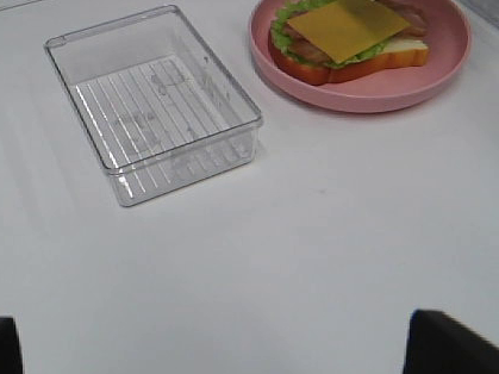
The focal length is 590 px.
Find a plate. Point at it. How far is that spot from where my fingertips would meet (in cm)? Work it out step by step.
Where the fingertips would meet: at (210, 354), depth ≈ 12.1 cm
Plate: at (388, 89), depth ≈ 54.8 cm
Forward = object depth − fingertip depth = 54.8 − 12.1 = 42.7 cm
Right of the fingertips ≈ 16.5 cm
Down from the fingertips ≈ -13.4 cm
Distance = √(forward² + right² + down²) = √(42.7² + 16.5² + (-13.4)²) = 47.7 cm
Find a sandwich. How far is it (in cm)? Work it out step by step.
Location: (325, 38)
Edges: (268, 43), (425, 33)
Apparent size = √((425 − 268)² + (43 − 33)²) = 157 px
Actual size ≈ 15.0 cm
Depth = focal length × actual size ÷ apparent size = 590 × 15.0 ÷ 157 = 56.4 cm
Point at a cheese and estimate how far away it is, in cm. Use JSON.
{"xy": [349, 24], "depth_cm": 56.8}
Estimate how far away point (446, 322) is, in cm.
11.1
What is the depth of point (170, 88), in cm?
56.7
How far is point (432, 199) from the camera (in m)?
0.465
